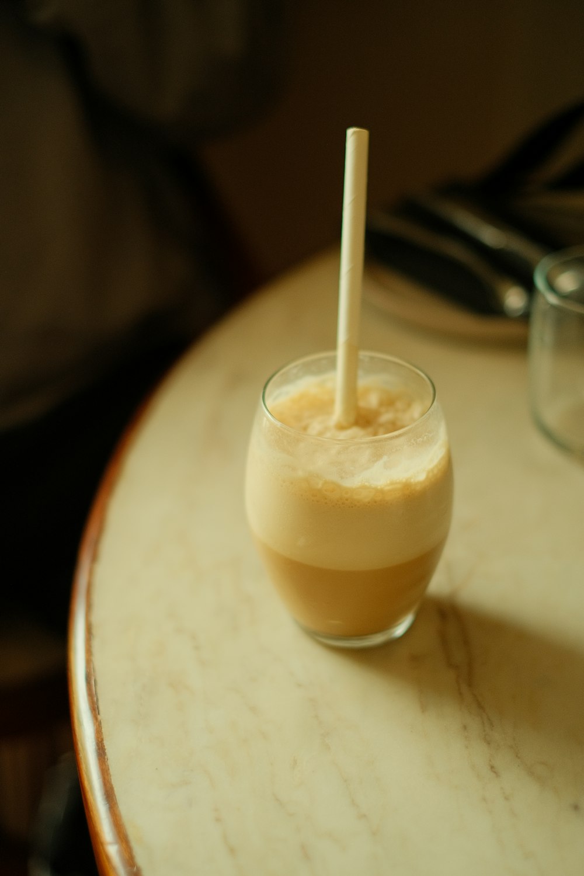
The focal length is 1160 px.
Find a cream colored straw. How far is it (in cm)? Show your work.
Position in the image: (350, 275)
Edges: (345, 427), (358, 128)
Apparent size = √((358 − 345)² + (427 − 128)²) = 299 px
Physical size ≈ 10.8 cm
Distance = focal length × physical size / apparent size = 1160 × 10.8 / 299 = 41.9 cm
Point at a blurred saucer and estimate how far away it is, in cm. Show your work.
Position in the image: (435, 309)
Edges: (363, 281), (524, 343)
Apparent size = √((524 − 363)² + (343 − 281)²) = 173 px
Physical size ≈ 10.1 cm
Distance = focal length × physical size / apparent size = 1160 × 10.1 / 173 = 67.7 cm
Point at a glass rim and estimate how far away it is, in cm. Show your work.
Position in the image: (357, 439)
Edges: (261, 399), (436, 399)
Apparent size = 436 − 261 = 175 px
Physical size ≈ 6.7 cm
Distance = focal length × physical size / apparent size = 1160 × 6.7 / 175 = 44.4 cm
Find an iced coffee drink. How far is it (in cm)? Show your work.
Position in the image: (348, 497)
Edges: (333, 355), (354, 646)
Apparent size = √((354 − 333)² + (646 − 355)²) = 292 px
Physical size ≈ 10.8 cm
Distance = focal length × physical size / apparent size = 1160 × 10.8 / 292 = 42.9 cm
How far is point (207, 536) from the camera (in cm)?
51.2
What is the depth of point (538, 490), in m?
0.53
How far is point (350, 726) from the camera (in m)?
0.42
